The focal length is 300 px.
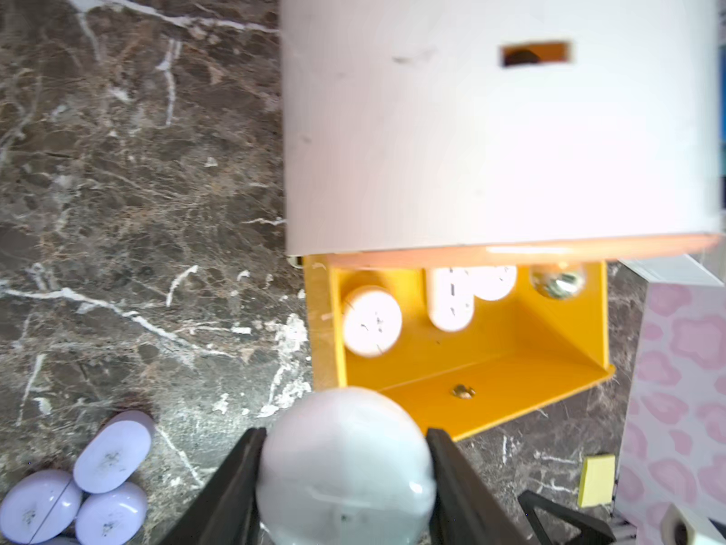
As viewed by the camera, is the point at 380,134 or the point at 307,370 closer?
the point at 380,134

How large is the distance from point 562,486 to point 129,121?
737 mm

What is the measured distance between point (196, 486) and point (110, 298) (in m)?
0.185

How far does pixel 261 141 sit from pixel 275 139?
0.014 metres

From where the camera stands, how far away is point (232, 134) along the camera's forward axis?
11.07 inches

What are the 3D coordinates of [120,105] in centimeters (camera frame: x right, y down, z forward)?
(-20.4, -13.2, 24.4)

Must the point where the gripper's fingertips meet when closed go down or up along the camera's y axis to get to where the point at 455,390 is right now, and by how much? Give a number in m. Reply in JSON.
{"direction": "down", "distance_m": 0.037}

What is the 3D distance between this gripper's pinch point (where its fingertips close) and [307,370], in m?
0.239

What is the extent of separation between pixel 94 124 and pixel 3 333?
6.69 inches

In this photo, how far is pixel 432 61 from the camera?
104 millimetres

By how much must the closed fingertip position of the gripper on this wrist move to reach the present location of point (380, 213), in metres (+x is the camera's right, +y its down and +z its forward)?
(0.012, -0.071, 0.021)

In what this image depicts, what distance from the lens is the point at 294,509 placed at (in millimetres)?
72

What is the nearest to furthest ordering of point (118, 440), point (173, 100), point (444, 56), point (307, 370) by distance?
1. point (444, 56)
2. point (118, 440)
3. point (173, 100)
4. point (307, 370)

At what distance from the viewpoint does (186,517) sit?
2.33 inches

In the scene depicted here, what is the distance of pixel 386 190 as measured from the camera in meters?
0.115

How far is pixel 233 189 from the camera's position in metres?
0.284

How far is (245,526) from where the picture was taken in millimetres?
76

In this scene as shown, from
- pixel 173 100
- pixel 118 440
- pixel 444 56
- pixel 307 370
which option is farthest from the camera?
pixel 307 370

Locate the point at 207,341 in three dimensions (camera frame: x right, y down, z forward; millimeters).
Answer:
(-148, 61, 281)

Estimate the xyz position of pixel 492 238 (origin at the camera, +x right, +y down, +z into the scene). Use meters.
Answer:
(0.043, -0.011, 0.105)

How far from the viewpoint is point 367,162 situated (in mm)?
118

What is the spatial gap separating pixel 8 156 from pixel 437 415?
36.9 cm

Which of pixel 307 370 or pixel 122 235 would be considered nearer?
pixel 122 235

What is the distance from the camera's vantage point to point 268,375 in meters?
0.307

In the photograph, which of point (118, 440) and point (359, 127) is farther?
point (118, 440)

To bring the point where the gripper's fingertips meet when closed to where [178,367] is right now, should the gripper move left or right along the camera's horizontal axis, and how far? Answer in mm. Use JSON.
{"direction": "left", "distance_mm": 166}
